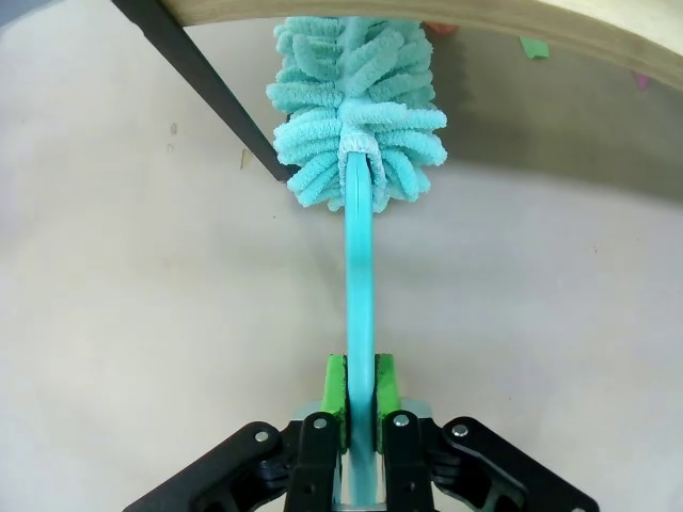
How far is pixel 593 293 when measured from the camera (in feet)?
0.683

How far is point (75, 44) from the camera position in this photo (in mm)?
253

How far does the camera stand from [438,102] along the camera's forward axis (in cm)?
22.2

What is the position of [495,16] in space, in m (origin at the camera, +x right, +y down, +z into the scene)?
(0.036, -0.057, 0.071)

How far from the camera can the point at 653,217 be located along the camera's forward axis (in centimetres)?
20.5

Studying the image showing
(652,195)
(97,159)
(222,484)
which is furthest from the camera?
(97,159)

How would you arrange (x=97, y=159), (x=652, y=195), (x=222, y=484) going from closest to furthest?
(x=222, y=484)
(x=652, y=195)
(x=97, y=159)

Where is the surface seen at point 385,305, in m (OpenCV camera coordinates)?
(0.027, 0.023, 0.220)

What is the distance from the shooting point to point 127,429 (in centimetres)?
23.1

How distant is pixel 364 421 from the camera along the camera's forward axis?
121mm

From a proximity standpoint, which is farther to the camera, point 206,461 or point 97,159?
point 97,159

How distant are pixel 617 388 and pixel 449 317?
13.5cm

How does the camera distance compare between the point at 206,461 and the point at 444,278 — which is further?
the point at 444,278

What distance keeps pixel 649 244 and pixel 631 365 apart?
0.275ft

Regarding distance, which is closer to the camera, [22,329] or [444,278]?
[444,278]

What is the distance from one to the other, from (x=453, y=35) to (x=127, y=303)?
28.9 cm

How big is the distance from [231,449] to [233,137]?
197 mm

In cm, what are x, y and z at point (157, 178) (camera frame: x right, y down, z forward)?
(-12.3, -5.8, 23.6)

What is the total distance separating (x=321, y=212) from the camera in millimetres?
225

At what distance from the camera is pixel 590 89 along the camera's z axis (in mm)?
215

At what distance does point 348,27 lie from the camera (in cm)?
12.7

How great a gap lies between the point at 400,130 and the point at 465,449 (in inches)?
4.18

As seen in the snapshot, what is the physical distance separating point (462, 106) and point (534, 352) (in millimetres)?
160
